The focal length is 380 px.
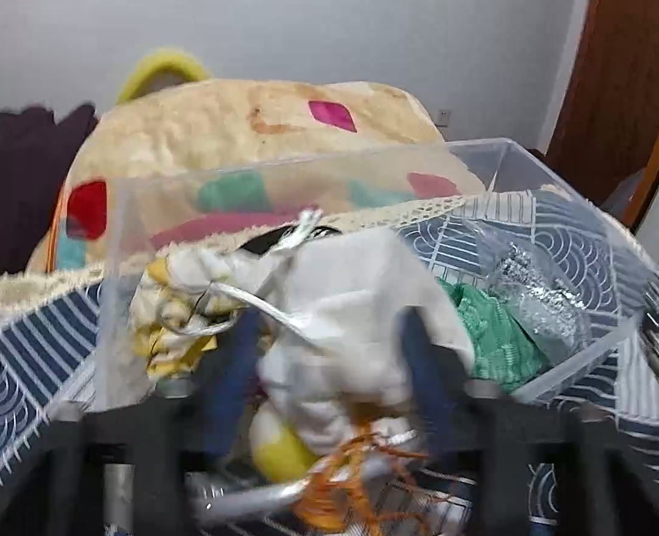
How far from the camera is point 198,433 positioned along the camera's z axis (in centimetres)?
7.0

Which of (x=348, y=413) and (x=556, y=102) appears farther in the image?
(x=556, y=102)

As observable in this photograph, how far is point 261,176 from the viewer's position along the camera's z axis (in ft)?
0.653

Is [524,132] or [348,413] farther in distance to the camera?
[524,132]

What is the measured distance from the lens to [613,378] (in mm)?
180

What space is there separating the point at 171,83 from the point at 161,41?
0.559ft

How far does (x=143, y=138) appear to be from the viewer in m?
0.523

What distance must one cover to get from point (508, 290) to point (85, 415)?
23.8 centimetres

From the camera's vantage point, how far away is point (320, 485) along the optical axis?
3.33 inches

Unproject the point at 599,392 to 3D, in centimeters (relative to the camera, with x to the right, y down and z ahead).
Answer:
(16.1, 8.1, 17.4)

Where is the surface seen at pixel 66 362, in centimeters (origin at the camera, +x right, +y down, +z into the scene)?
(-15.1, 6.0, 17.3)

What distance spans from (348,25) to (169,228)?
141.9 centimetres

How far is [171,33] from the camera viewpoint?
3.476ft

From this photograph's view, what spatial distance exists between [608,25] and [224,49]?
198.4cm

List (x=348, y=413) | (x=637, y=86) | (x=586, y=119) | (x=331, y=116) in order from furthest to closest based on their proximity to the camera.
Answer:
(x=586, y=119) > (x=637, y=86) > (x=331, y=116) > (x=348, y=413)

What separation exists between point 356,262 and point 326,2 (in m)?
1.447

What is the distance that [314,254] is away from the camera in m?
0.113

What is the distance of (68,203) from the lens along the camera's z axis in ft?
1.464

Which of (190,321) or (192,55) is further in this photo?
(192,55)

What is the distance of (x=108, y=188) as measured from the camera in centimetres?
45.4

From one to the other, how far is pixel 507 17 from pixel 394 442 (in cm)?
201.9

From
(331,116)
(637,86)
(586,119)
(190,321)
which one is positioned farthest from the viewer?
(586,119)

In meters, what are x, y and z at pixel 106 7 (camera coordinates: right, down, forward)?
(-0.789, -0.872, 0.895)
